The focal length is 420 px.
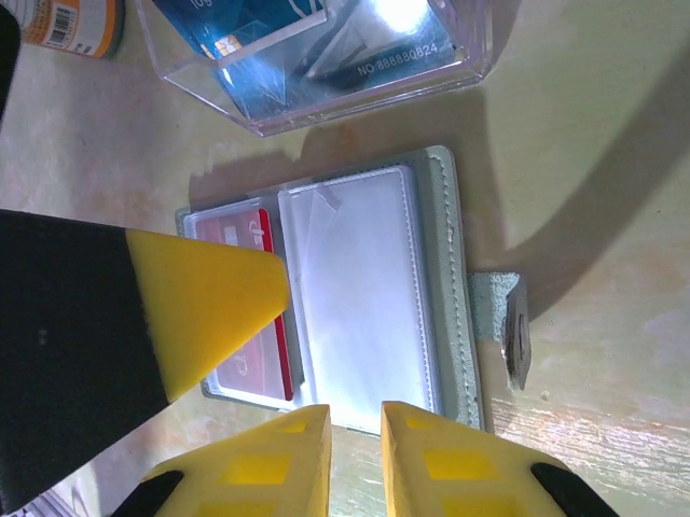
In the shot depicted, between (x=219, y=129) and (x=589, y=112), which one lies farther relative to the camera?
(x=219, y=129)

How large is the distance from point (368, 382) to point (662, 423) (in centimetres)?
8.8

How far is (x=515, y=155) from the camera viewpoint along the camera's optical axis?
0.121 m

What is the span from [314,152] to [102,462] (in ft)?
1.206

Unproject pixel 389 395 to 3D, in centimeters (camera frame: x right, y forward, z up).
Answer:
(1.5, 15.1, -4.9)

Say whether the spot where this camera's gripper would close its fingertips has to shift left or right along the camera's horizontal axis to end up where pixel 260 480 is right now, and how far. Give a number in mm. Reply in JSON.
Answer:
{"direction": "left", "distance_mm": 17}

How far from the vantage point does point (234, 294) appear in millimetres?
94

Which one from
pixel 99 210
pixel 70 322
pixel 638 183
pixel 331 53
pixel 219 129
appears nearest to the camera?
pixel 70 322

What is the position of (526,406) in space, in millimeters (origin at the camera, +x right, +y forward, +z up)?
(55, 129, -46)

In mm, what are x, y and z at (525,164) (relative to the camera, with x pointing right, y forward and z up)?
(51, 120, 27)

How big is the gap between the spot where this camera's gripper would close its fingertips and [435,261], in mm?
60

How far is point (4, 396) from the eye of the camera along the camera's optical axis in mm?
74

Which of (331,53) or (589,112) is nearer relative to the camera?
(589,112)

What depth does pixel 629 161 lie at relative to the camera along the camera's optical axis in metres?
0.105

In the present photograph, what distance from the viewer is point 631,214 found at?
106 mm

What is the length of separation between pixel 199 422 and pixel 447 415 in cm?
17.6

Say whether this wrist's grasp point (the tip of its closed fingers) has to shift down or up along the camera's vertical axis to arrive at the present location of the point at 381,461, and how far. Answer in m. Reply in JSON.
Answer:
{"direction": "down", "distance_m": 0.046}

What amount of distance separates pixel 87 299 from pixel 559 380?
12.3 cm

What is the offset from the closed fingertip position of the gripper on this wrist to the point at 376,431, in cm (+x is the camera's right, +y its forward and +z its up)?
(0.9, 6.7, -2.9)

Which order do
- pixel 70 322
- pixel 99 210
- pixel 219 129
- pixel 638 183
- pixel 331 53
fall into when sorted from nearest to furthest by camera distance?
pixel 70 322 → pixel 638 183 → pixel 331 53 → pixel 219 129 → pixel 99 210

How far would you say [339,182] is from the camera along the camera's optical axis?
0.152 meters

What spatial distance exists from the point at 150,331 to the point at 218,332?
0.014 m

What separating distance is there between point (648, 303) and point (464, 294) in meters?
0.047

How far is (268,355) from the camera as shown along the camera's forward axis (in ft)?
0.615

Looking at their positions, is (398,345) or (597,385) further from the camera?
(398,345)

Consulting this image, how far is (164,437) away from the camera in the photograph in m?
0.288

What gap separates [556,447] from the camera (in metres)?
0.126
